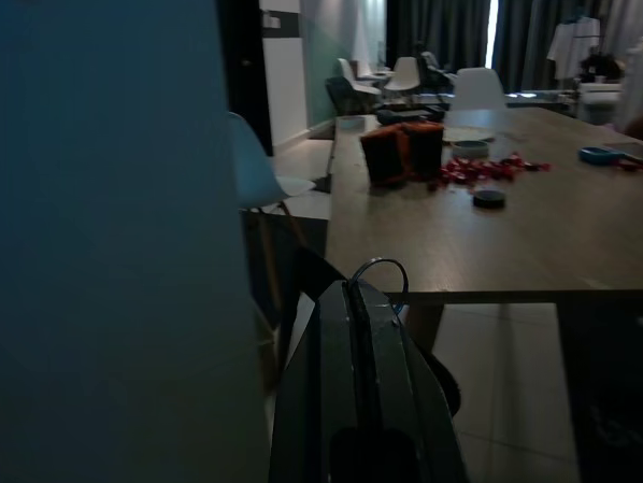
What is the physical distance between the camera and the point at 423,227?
0.552 metres

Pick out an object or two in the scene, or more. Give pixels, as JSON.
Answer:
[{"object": "keys", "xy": [385, 271]}]

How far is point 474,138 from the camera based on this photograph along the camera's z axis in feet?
3.197

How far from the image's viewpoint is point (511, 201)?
62.3cm

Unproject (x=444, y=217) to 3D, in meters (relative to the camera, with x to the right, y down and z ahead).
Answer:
(0.164, -0.031, 0.579)

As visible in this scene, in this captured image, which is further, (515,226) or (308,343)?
(515,226)

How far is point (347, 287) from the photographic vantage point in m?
0.103

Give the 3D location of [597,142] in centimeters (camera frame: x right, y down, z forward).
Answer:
(56.8, -20.4, 89.5)

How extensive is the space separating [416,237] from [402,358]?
1.519 feet

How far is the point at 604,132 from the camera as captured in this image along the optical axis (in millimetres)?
976

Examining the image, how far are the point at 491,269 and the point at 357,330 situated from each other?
39.9cm

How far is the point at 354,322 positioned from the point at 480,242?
451 mm

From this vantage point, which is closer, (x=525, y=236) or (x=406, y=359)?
(x=406, y=359)

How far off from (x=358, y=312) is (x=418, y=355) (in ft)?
0.051

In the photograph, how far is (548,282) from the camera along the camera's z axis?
41.9 cm

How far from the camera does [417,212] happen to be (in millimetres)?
602

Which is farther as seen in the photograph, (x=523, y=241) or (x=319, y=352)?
(x=523, y=241)

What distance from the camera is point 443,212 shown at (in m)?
0.597
